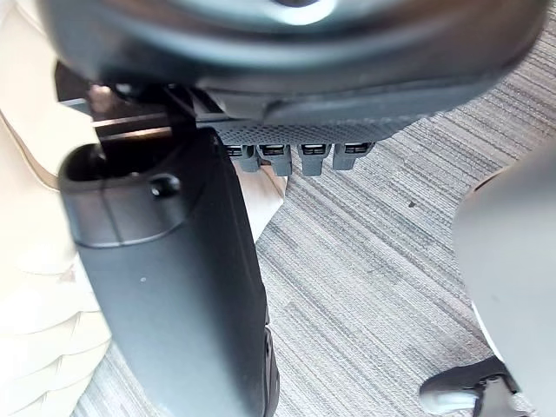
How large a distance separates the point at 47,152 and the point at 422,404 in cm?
80.5

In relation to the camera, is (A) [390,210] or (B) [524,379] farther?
(A) [390,210]

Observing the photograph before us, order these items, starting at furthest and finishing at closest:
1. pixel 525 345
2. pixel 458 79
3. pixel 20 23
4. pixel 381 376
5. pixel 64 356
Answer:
pixel 64 356
pixel 381 376
pixel 20 23
pixel 525 345
pixel 458 79

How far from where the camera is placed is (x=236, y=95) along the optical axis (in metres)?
0.053

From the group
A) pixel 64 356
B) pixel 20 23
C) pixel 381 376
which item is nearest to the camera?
pixel 20 23

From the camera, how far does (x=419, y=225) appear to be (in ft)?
1.689

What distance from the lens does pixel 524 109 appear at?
0.452 m

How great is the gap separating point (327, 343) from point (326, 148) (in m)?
0.570

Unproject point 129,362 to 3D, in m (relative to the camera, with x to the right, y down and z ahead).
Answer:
(-0.037, 0.036, 0.062)

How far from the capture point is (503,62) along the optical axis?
4.8 centimetres

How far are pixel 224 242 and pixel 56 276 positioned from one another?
26.58 inches

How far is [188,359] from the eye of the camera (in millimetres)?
62

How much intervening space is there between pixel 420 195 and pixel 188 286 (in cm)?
54.1

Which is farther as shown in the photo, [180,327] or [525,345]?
[525,345]

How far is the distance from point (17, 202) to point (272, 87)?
59.4 centimetres

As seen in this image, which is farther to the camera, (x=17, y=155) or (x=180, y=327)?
(x=17, y=155)

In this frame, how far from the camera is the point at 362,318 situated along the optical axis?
549 millimetres

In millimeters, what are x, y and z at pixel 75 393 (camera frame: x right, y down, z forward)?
(-655, 571, 804)

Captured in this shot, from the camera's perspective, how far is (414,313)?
516 mm

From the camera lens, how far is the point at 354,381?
55.2 centimetres

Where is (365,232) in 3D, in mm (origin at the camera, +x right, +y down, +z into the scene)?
(169, 44, 550)

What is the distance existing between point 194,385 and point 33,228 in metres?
0.584

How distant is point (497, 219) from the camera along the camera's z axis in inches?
5.15
